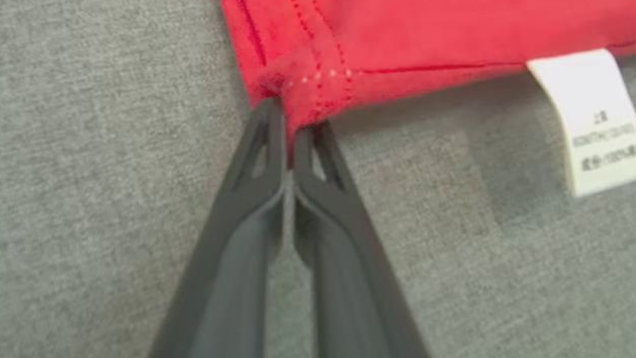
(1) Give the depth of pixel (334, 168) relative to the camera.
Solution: about 88mm
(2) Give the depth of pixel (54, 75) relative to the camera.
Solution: about 99mm
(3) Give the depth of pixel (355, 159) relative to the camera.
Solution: about 119mm
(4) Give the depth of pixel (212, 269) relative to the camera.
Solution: about 67mm
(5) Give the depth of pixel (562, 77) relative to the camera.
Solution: about 118mm
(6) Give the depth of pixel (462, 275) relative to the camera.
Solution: about 124mm
